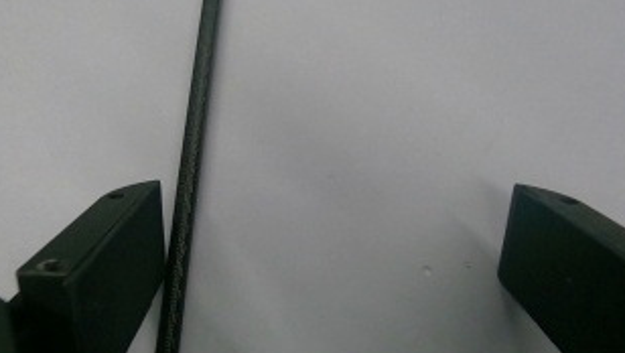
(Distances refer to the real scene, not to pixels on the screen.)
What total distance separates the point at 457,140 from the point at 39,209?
0.357ft

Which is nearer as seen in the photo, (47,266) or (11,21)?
(47,266)

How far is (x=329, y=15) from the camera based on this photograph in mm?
134

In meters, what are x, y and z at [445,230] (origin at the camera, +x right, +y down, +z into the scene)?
(0.032, 0.013, 0.110)

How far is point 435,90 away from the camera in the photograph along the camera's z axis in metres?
0.126

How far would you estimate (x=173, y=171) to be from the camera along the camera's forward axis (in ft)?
0.365

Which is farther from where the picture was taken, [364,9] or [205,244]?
[364,9]

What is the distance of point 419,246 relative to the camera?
4.25 inches

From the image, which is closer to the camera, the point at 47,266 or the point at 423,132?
the point at 47,266

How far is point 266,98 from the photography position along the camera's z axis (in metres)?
0.121

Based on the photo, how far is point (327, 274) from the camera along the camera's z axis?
0.104 m

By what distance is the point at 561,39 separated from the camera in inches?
5.32

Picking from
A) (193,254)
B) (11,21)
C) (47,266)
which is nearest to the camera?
(47,266)

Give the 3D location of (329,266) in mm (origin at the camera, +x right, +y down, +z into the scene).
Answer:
(4, 21, 105)

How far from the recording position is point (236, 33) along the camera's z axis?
0.129m

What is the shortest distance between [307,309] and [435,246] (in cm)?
3.4

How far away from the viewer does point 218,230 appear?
0.349 feet

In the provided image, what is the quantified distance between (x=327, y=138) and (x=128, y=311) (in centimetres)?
6.5

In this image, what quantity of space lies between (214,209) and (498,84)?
0.087m

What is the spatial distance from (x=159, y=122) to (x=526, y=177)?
0.098 meters

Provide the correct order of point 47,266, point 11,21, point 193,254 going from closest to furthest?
point 47,266, point 193,254, point 11,21

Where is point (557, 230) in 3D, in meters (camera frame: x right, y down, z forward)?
(0.042, 0.009, 0.078)

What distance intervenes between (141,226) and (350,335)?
0.052m
